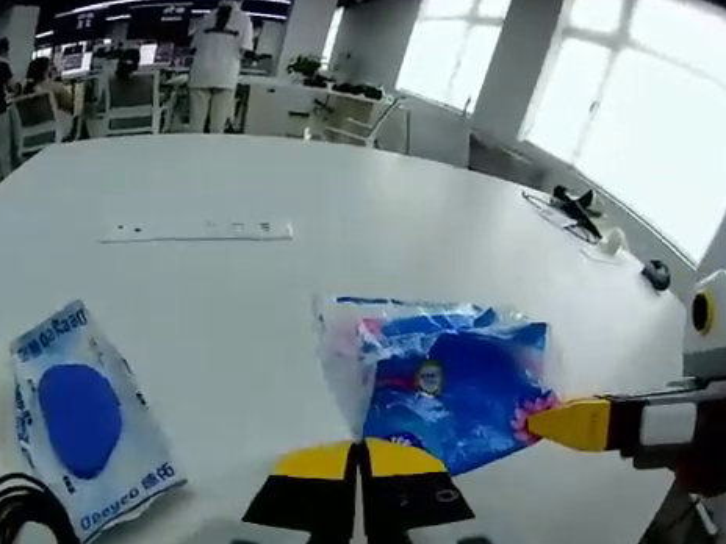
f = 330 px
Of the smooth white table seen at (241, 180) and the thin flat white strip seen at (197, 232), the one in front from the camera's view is the thin flat white strip.
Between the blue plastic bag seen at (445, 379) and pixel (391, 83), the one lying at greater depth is pixel (391, 83).
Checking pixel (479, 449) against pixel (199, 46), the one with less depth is pixel (479, 449).
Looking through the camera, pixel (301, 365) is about 29 cm away.
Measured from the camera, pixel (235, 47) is 195 cm away.
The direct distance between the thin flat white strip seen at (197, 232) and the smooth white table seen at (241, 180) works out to 22 cm.
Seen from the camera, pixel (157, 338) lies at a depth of 27 cm.
